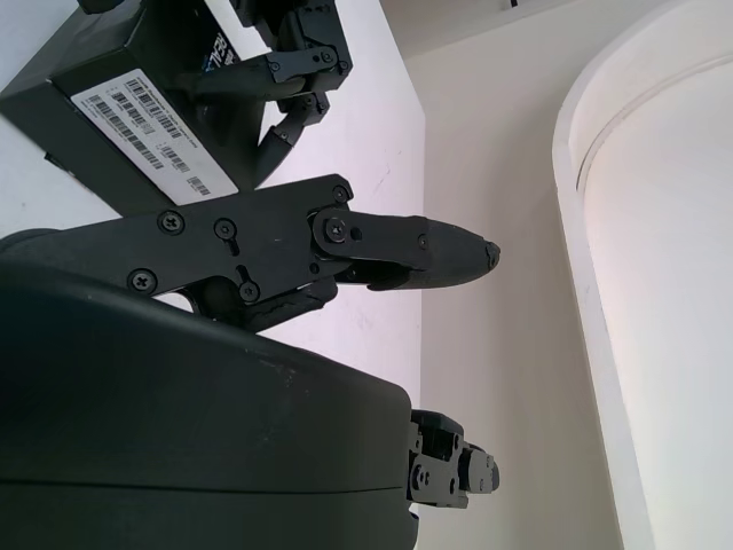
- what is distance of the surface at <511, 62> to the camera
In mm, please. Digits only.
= 946
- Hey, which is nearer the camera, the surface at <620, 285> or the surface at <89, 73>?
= surface at <89, 73>
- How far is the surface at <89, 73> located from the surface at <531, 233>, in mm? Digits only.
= 674
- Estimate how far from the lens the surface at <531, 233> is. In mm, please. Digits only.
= 747
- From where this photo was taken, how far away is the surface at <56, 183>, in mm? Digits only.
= 233
